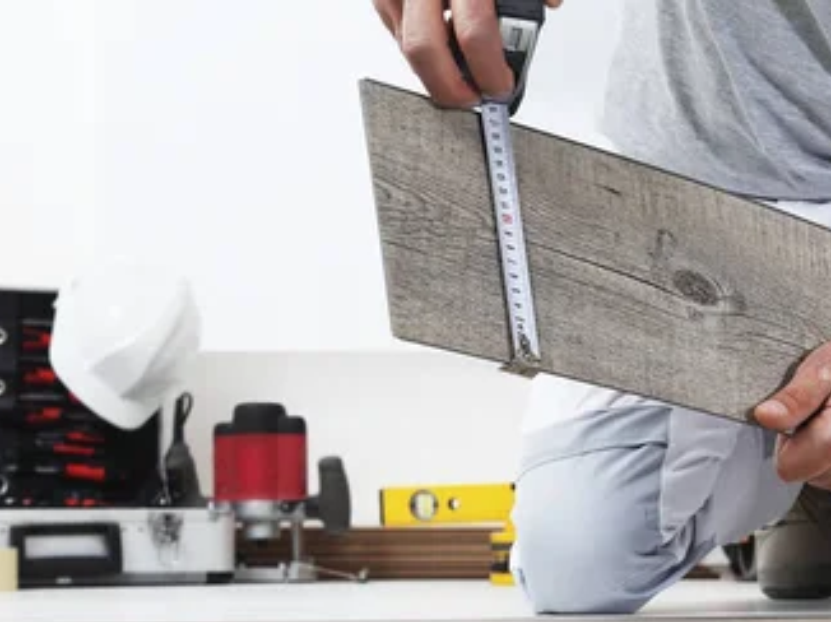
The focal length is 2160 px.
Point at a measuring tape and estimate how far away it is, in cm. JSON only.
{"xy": [511, 238], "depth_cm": 164.0}
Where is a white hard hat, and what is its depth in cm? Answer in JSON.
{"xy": [126, 340], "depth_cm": 262.8}
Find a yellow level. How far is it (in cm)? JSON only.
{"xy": [447, 506], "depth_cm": 278.9}
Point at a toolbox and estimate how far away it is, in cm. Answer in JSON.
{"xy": [105, 544], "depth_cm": 258.1}
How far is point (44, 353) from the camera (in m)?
2.72
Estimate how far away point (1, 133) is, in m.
3.00
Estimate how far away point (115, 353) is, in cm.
262.8
